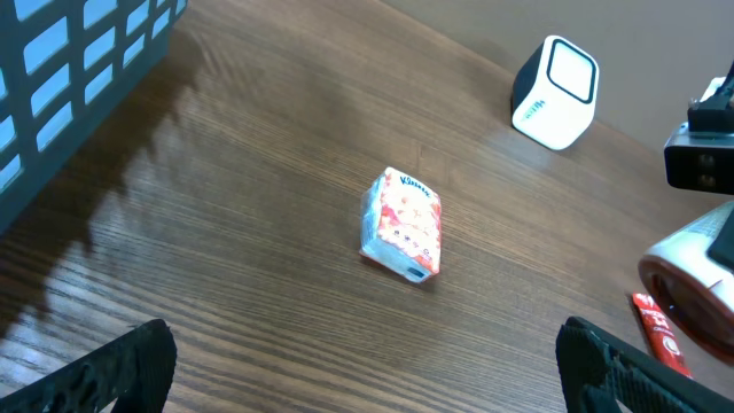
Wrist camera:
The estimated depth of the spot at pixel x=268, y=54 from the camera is 35.5 cm.
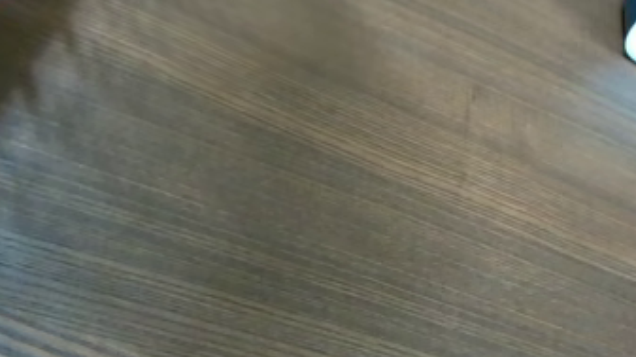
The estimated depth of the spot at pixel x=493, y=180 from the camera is 32.1 cm.
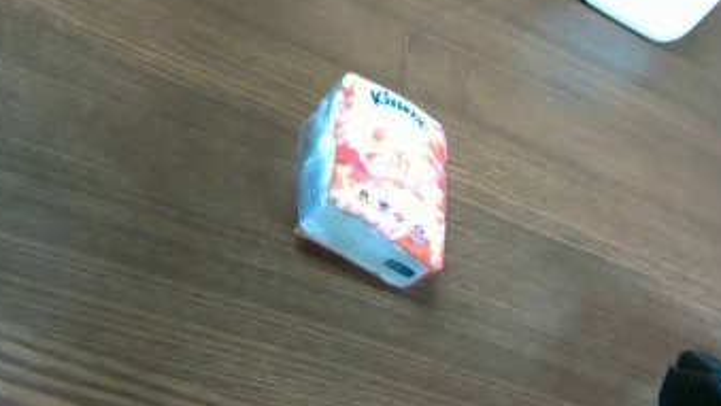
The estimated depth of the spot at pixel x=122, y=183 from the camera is 24.1 cm.
